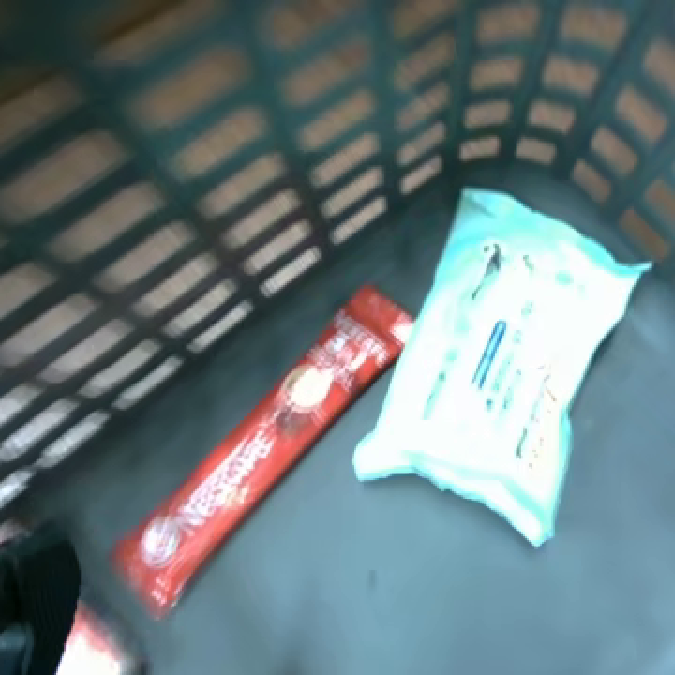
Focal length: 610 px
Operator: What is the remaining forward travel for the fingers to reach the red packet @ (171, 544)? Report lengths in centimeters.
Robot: About 11.6 centimeters along the axis.
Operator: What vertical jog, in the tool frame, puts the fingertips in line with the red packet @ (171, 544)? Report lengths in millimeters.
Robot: The up/down move of the end effector in its own frame that lines it up with the red packet @ (171, 544) is 114 millimeters down.
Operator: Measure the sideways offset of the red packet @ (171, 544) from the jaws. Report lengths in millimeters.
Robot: Estimate: 92 millimeters to the left.
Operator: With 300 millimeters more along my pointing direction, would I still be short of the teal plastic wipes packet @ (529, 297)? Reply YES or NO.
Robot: NO
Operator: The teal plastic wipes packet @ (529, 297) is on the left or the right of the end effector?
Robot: That's right.
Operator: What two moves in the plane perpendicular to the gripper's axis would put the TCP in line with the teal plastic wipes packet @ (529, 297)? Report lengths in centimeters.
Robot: Move 5.6 centimeters to the right and 2.4 centimeters down.
